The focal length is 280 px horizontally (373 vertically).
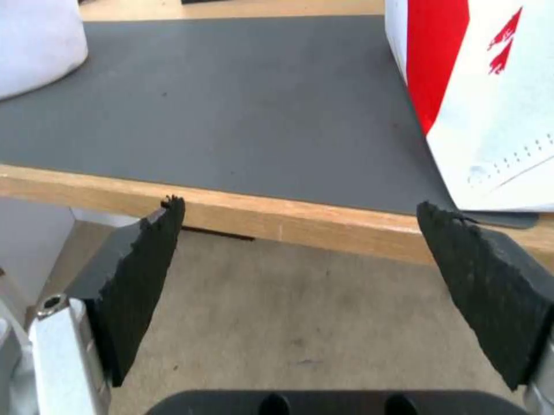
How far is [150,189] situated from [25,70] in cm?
26.6

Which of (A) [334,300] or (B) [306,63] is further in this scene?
(A) [334,300]

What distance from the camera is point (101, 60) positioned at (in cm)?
48.1

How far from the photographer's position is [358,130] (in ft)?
0.98

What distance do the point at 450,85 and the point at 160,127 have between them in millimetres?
294

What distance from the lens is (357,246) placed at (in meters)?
0.24

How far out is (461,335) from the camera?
0.95m

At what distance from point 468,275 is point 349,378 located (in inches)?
35.08

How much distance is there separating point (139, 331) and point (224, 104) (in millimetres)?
296

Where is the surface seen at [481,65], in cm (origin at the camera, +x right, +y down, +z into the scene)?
(12.9, -6.9, 17.9)

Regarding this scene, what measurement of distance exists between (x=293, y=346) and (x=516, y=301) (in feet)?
3.07

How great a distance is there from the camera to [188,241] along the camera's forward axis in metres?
1.27

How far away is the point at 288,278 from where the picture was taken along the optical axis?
1.12 m

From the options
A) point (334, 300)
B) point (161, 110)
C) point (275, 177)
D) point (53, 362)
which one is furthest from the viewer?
point (334, 300)

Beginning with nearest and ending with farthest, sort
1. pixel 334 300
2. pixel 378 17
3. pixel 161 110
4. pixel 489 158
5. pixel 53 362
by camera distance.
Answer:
pixel 53 362 < pixel 489 158 < pixel 161 110 < pixel 378 17 < pixel 334 300

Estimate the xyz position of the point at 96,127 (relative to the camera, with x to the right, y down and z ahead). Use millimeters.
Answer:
(-223, -77, 346)

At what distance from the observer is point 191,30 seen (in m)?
0.54

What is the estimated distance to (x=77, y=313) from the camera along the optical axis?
0.07 metres

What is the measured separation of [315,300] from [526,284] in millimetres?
1009

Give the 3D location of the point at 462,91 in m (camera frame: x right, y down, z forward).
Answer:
(0.126, -0.061, 0.192)

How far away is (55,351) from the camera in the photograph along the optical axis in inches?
2.43

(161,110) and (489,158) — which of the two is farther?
(161,110)

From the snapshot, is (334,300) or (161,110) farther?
(334,300)
